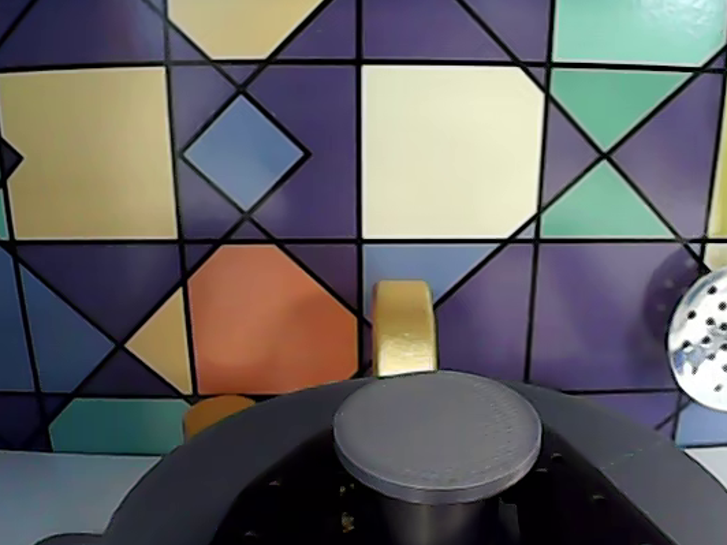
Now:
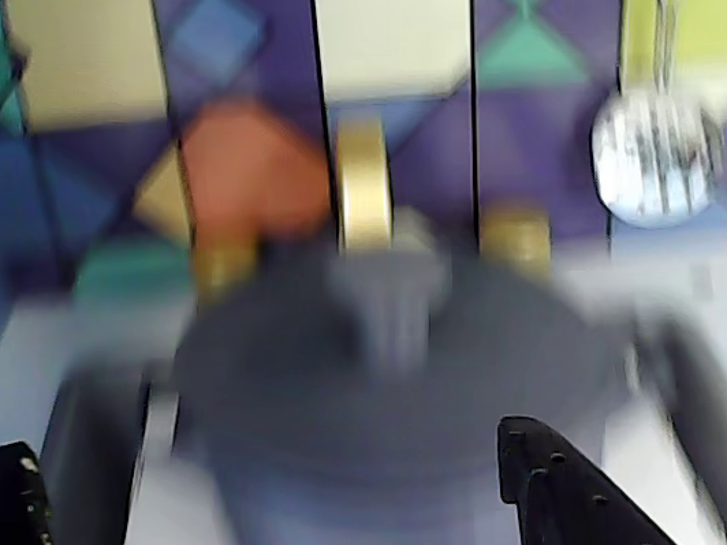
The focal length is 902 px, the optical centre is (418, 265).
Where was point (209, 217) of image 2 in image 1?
[213, 360]
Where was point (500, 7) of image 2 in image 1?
[576, 145]
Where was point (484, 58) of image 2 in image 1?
[552, 203]
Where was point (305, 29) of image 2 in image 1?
[347, 152]
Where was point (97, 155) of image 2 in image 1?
[89, 275]
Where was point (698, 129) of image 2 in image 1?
out of view
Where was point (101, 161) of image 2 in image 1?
[93, 283]
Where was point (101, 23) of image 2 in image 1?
[110, 124]
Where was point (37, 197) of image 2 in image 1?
[15, 316]
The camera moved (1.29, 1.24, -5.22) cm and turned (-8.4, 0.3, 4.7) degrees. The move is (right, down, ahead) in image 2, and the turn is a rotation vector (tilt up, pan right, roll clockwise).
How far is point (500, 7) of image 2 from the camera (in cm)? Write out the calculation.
In image 1: (576, 145)
Lens distortion: small
With the camera's turn undone = (576, 145) rotated by (8.4, -0.3, -4.7) degrees = (560, -6)
Parallax in x = 560 - 500 = 60 px
Pixels from centre = 560 - 418 = 142 px
Depth = (focal length * move right - pixels from centre * move ahead) / parallax = (902 * 1.29 - 142 * (-5.22)) / 60 = (1163.58 - (-741.24)) / 60 = 1904.82 / 60 = 31.7 cm
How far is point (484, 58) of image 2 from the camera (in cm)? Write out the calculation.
In image 1: (552, 203)
Lens distortion: small
With the camera's turn undone = (552, 203) rotated by (8.4, -0.3, -4.7) degrees = (539, 57)
Parallax in x = 539 - 484 = 55 px
Pixels from centre = 539 - 418 = 121 px
Depth = (focal length * move right - pixels from centre * move ahead) / parallax = (902 * 1.29 - 121 * (-5.22)) / 55 = (1163.58 - (-631.62)) / 55 = 1795.2 / 55 = 32.6 cm
